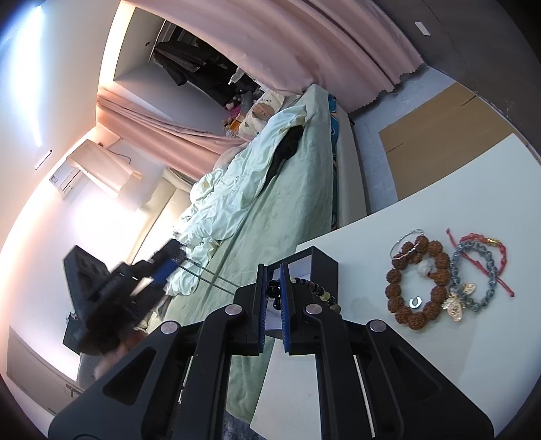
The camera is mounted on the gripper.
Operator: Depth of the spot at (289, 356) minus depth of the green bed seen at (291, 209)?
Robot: About -28.2cm.
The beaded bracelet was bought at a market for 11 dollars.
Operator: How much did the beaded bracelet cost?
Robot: The beaded bracelet cost 11 dollars.
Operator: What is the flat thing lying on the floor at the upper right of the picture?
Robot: It looks like a flat piece of brown cardboard.
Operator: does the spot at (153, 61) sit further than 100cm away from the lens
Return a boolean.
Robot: True
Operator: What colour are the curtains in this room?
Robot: The curtains are a dusty pink.
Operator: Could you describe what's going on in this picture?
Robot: A wide, distorted view shows a gripper reaching over a white surface with a small open box and some beaded jewellery on it. Behind it is a bedroom with a bed holding rumpled fabric, along with pink curtains and a flat piece of cardboard on the floor. Another dark device with a thin rod is blurred on the left.
